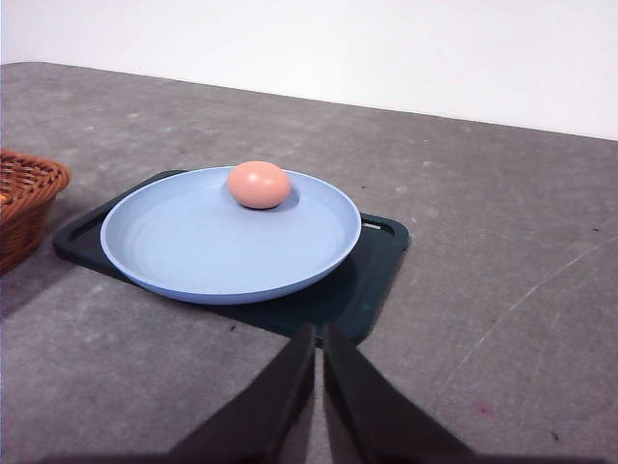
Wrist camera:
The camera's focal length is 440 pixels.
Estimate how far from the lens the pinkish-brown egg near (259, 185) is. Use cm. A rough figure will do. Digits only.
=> 38
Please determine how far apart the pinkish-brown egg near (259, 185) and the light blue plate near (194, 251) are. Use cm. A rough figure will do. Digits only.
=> 8
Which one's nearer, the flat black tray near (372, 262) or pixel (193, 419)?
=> pixel (193, 419)
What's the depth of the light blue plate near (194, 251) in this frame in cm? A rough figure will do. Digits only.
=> 35
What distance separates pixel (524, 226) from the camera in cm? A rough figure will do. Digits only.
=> 42
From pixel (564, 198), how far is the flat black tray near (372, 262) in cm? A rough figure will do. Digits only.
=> 26
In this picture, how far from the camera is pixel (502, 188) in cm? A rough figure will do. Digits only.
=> 49
